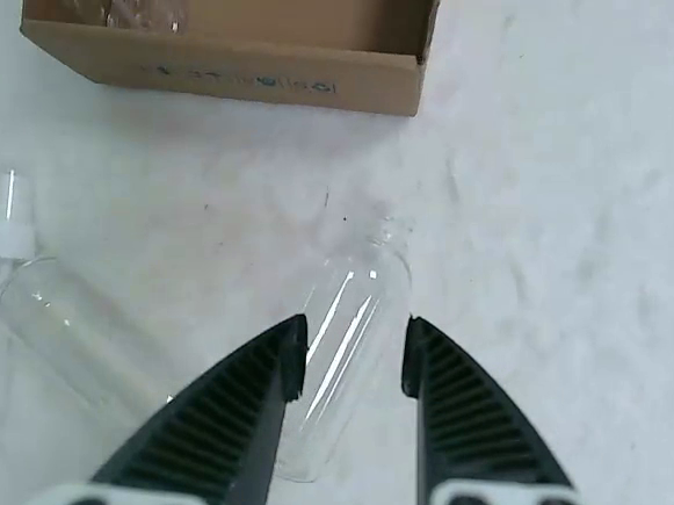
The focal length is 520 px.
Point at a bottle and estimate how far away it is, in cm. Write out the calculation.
Pixel: (355, 307)
Opposite edges: (331, 455), (368, 232)
Apparent size = √((368 − 331)² + (455 − 232)²) = 226 px
Real size ≈ 10.1 cm
Distance = focal length × real size ÷ apparent size = 520 × 10.1 ÷ 226 = 23.2 cm
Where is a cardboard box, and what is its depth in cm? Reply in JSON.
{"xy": [353, 55], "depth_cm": 18.0}
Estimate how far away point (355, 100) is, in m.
0.221
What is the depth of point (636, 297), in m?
0.223
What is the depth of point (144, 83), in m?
0.239
